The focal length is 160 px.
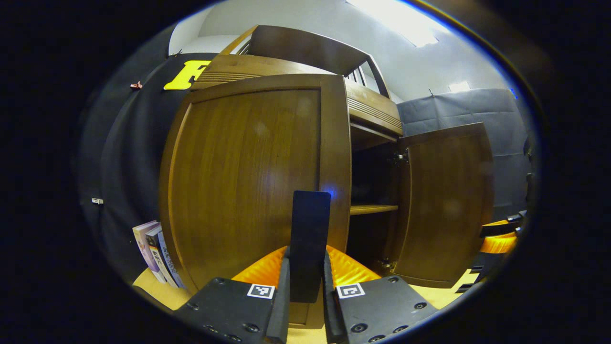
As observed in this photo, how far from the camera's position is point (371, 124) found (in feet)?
1.106

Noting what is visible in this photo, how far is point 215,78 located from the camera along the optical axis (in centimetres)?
21.3

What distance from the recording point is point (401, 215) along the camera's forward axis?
1.161ft

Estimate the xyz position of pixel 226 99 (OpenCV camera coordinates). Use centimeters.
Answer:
(-11.0, -12.2, 17.3)

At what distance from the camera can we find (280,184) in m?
0.156

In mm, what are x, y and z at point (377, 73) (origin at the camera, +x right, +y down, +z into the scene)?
(320, -491, 462)

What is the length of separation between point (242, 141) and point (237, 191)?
6.5cm

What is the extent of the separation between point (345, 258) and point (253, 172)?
0.130 metres

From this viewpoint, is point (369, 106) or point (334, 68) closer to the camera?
point (369, 106)

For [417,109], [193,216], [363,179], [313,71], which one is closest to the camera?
[193,216]

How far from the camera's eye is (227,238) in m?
0.147

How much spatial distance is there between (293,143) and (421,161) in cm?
36.3

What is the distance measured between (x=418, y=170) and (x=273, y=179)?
380mm

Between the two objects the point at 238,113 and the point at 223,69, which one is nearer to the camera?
the point at 238,113

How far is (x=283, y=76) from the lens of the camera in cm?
17.2

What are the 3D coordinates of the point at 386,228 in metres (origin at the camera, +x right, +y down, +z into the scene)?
(0.259, 0.189, 0.393)

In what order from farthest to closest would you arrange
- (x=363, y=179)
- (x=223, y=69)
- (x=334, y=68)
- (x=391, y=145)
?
(x=334, y=68), (x=363, y=179), (x=391, y=145), (x=223, y=69)

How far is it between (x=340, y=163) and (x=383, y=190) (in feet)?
1.191

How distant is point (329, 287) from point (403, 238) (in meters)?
0.400

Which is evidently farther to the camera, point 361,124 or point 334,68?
point 334,68

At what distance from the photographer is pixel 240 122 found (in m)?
0.167

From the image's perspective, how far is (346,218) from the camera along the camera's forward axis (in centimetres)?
14.8

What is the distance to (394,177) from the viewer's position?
39.8cm
